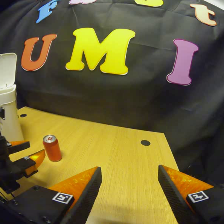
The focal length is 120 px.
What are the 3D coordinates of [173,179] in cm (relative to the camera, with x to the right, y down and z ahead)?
(6.0, 8.0, 9.6)

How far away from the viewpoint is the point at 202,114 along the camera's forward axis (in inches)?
24.34

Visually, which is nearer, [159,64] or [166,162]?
[166,162]

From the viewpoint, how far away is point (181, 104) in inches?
24.58

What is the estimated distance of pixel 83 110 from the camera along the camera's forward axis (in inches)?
29.32

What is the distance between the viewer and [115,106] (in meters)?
0.70

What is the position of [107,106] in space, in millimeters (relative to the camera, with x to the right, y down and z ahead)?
(-27, -35, 708)

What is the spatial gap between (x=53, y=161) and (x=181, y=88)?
753 mm

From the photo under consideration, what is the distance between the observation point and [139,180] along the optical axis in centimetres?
38.1

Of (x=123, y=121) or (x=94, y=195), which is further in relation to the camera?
(x=123, y=121)

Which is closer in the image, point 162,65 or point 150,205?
point 150,205

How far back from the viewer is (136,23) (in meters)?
0.50

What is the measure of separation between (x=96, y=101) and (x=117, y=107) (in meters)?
0.13

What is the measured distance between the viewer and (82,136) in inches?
25.10

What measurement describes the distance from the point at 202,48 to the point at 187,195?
807mm

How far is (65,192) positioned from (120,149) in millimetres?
513

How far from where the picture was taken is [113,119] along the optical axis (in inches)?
29.41
